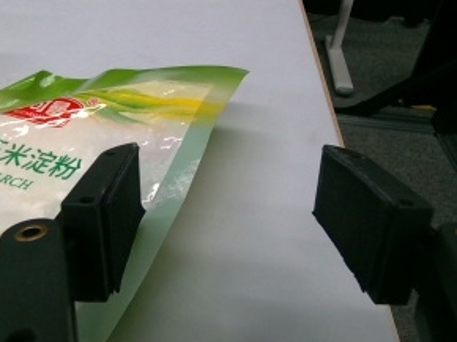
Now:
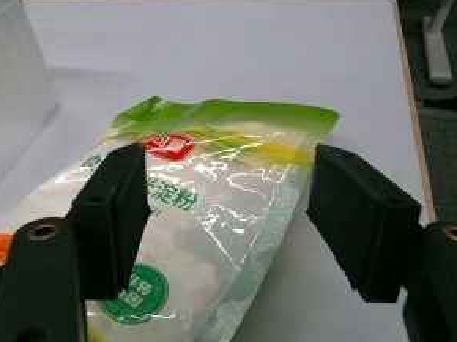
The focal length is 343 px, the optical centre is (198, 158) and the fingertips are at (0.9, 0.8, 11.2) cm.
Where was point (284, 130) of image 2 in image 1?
[187, 84]
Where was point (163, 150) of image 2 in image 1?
[41, 115]
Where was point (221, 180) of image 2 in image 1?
[112, 141]
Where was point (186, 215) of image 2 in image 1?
[65, 184]
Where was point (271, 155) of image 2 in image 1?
[172, 109]
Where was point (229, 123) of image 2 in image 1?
[126, 84]
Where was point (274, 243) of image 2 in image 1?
[172, 209]
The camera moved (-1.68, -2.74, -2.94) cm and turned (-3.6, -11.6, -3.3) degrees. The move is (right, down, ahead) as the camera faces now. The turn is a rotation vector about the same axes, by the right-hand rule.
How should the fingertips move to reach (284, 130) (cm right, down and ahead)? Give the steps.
Match in image 1: (187, 84)
Lens distortion: small
With the camera's turn undone = (187, 84) rotated by (3.6, 11.6, 3.3) degrees = (262, 61)
Disparity in y = 61 − 130 = -69 px
Pixels from centre = 61 − 158 = -97 px
Depth = (focal length × move down − pixels from centre × move ahead) ÷ disparity = (343 × (-2.74) − (-97) × (-2.94)) ÷ (-69) = (-939.82 − 285.18) ÷ (-69) = -1225 ÷ (-69) = 17.8 cm
Right of the camera = (x − centre x) × depth ÷ focal length = (284 − 198) × 17.8 ÷ 343 = 4.5 cm
Down from the camera = (y − centre y) × depth ÷ focal length = (130 − 158) × 17.8 ÷ 343 = -1.5 cm
Offset = (right, down, depth) − fingertips = (4.5, -1.5, 17.8) − (0.9, 0.8, 11.2) = (3.6, -2.3, 6.6) cm
Would the fingertips close on that exact spot? no
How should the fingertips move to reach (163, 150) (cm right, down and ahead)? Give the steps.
Match in image 1: (41, 115)
Lens distortion: small
With the camera's turn undone = (41, 115) rotated by (3.6, 11.6, 3.3) degrees = (121, 90)
Disparity in y = 90 − 150 = -60 px
Pixels from centre = 90 − 158 = -68 px
Depth = (focal length × move down − pixels from centre × move ahead) ÷ disparity = (343 × (-2.74) − (-68) × (-2.94)) ÷ (-60) = (-939.82 − 199.92) ÷ (-60) = -1139.74 ÷ (-60) = 19.0 cm
Right of the camera = (x − centre x) × depth ÷ focal length = (163 − 198) × 19.0 ÷ 343 = -1.9 cm
Down from the camera = (y − centre y) × depth ÷ focal length = (150 − 158) × 19.0 ÷ 343 = -0.4 cm
Offset = (right, down, depth) − fingertips = (-1.9, -0.4, 19.0) − (0.9, 0.8, 11.2) = (-2.8, -1.2, 7.8) cm
Would the fingertips close on that exact spot? no
